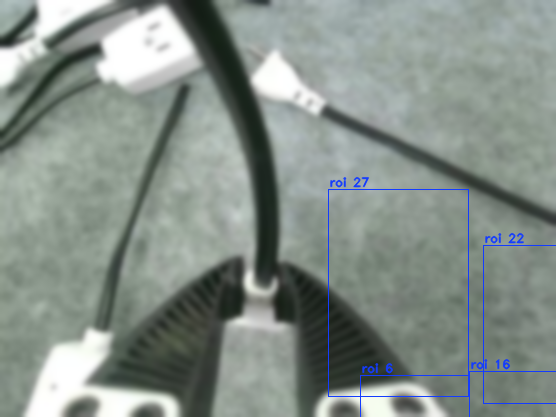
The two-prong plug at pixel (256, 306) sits 0.13 m from the camera.
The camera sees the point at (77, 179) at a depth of 0.22 m.
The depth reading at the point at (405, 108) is 0.21 m.
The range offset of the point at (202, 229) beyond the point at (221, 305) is 0.10 m.
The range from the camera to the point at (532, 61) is 0.22 m.
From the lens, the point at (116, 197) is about 0.22 m away.
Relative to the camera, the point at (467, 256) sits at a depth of 0.19 m.
